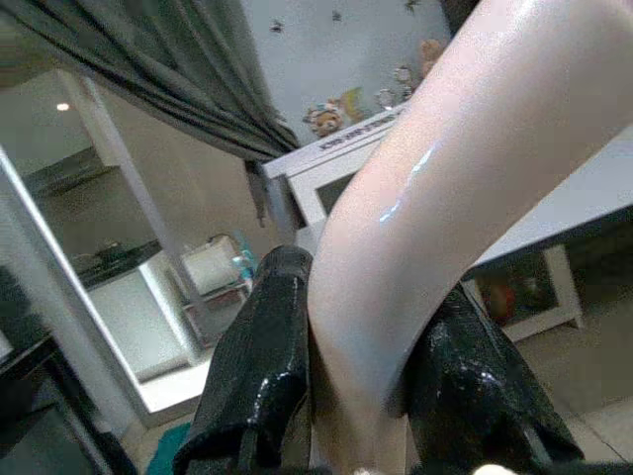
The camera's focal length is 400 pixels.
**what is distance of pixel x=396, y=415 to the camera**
Approx. 6.9cm

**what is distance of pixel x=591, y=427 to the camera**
Approx. 90.6cm

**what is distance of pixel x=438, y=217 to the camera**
Approx. 5.6cm

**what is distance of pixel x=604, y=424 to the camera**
Approx. 90.1cm

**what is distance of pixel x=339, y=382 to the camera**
Approx. 6.6cm

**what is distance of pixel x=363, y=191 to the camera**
Approx. 6.2cm

